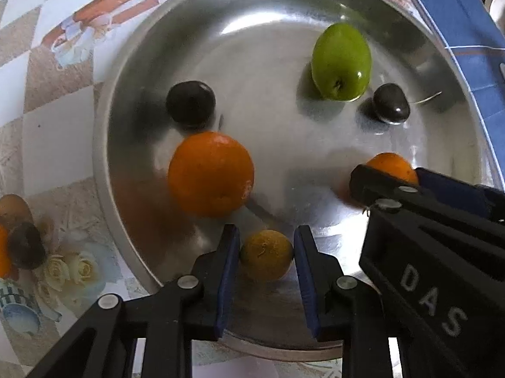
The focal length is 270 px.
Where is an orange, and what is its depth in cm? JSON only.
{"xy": [211, 169], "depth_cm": 11.1}
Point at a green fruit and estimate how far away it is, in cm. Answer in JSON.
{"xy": [341, 56], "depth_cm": 13.3}
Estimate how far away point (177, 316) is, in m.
0.062
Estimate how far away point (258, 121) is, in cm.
15.4
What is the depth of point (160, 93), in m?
0.141
